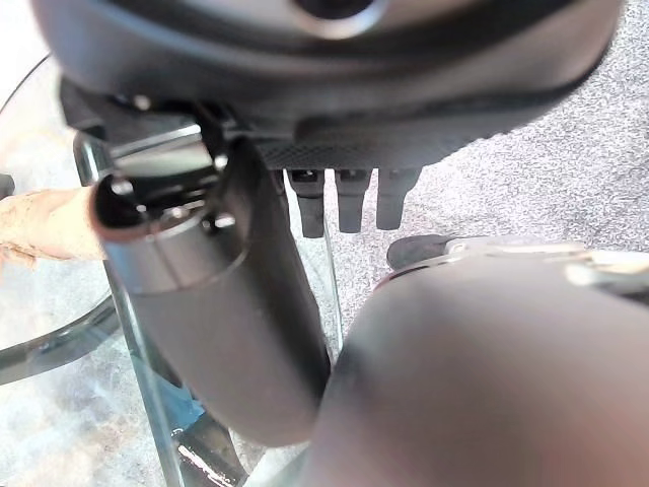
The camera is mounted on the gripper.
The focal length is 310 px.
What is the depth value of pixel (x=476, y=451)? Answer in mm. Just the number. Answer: 56
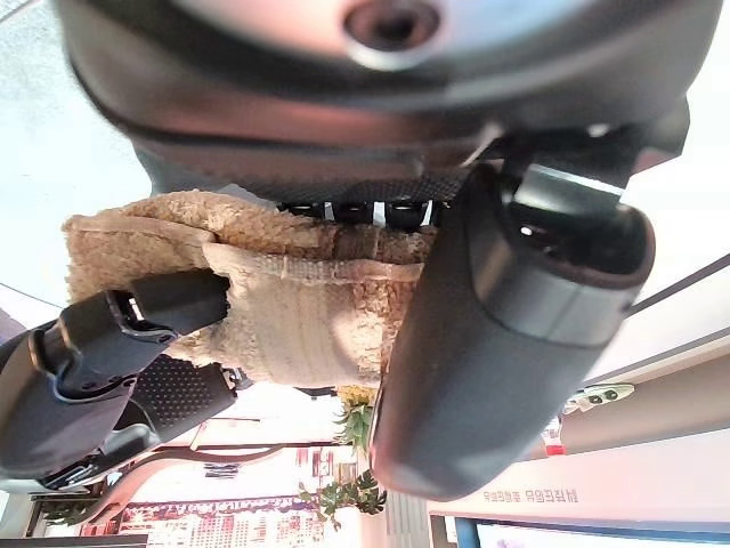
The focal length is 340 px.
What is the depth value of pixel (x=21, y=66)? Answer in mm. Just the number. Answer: 561
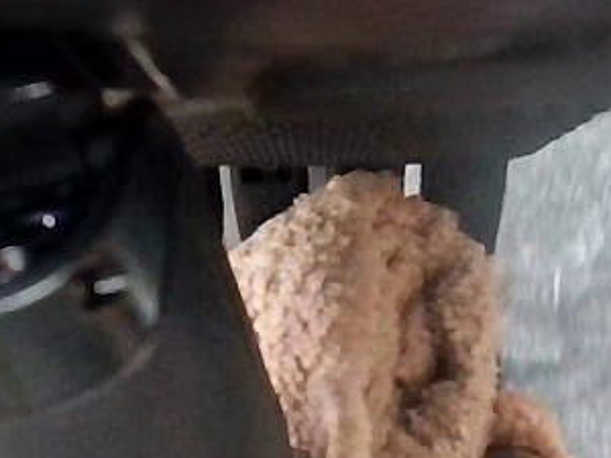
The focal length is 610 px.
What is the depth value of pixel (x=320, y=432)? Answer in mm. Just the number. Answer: 76
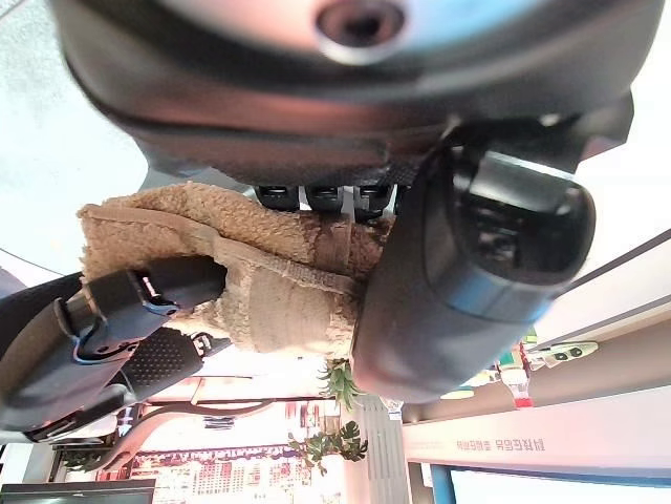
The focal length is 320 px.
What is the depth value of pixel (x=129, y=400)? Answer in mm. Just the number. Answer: 196
